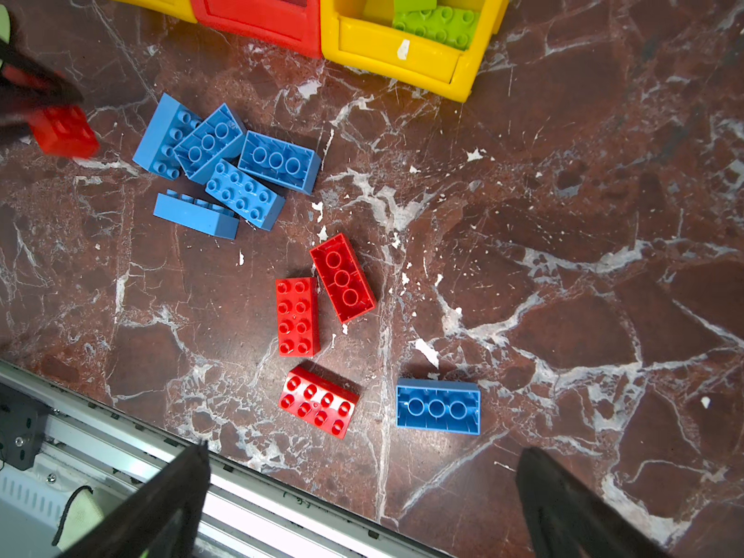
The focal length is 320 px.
compared to the red lego located at (315, 400), the blue brick located at (436, 405) is more to the right in this shot.
The vertical direction in the picture that takes the yellow container located at (362, 43) to the red lego located at (315, 400) is down.
For the yellow container located at (362, 43) versus the blue brick located at (436, 405) in the camera frame, the vertical direction is up.
